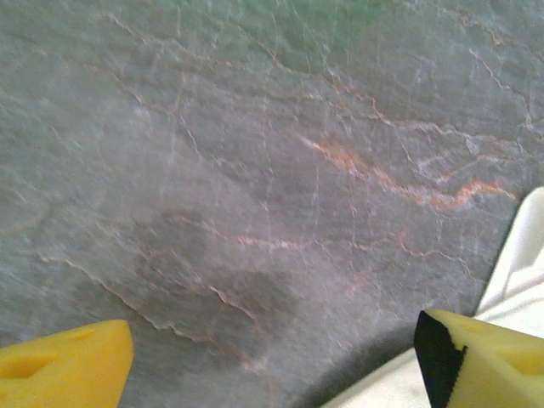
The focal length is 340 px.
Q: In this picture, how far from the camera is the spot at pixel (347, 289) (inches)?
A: around 6.1 in
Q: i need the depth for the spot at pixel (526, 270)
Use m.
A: around 0.187 m
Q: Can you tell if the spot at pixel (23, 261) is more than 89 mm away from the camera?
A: yes
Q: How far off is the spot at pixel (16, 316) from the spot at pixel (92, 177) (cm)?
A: around 5.6 cm
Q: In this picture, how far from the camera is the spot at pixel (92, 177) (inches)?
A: around 5.1 in
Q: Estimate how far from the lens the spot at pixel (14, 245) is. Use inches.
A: around 4.7 in
